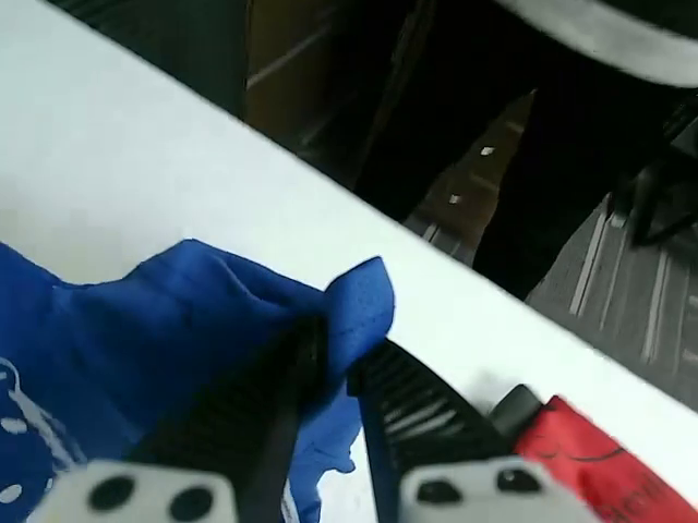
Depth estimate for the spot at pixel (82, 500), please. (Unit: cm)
Approximately 7.2 cm.
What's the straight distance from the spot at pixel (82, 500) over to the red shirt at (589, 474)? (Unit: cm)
Straight line: 35.9 cm.
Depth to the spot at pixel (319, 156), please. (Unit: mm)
1501 mm.
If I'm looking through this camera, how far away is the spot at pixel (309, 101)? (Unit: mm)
Around 1481 mm.
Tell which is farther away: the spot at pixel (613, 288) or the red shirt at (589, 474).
That's the spot at pixel (613, 288).
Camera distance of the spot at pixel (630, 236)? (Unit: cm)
Roughly 166.8 cm.
